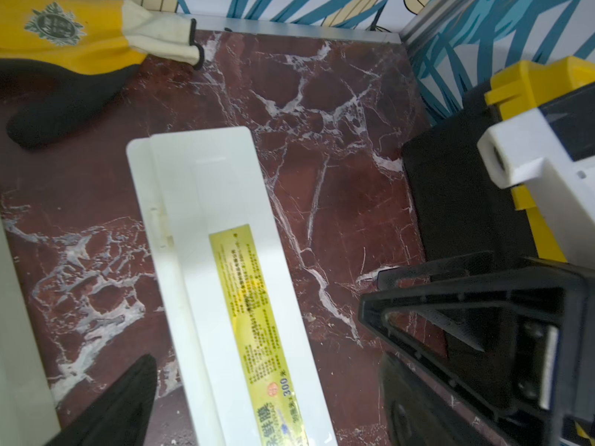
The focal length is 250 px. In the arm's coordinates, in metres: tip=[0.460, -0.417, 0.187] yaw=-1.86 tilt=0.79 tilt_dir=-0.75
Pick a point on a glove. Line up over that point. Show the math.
Glove: at (87, 42)
Where the gripper would land: (196, 314)
Error right in the picture: about -0.114 m
Error up in the picture: about 0.226 m
Picture right, in the arm's axes = (cos(yaw), sin(yaw)) = (cos(-1.86), sin(-1.86)) = (-0.285, -0.958)
Picture up, in the arm's axes = (-sin(yaw), cos(yaw)) = (0.958, -0.285)
Move = error right * picture right + error up * picture up = -0.114 * (-0.285, -0.958) + 0.226 * (0.958, -0.285) = (0.249, 0.045) m
New position = tip + move = (0.460, -0.417) + (0.249, 0.045) = (0.709, -0.372) m
Distance to move = sqrt(0.249^2 + 0.045^2) = 0.253 m
Lined up already (within 0.02 m)? 0.253 >= 0.02, so no
